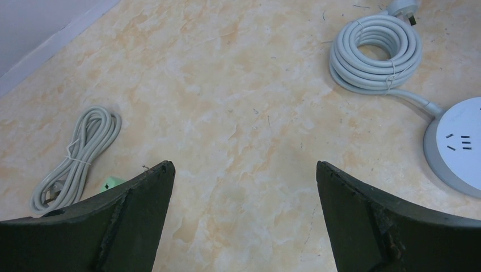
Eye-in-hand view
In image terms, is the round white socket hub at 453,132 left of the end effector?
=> No
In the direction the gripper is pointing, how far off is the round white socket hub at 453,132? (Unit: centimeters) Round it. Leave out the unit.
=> 9
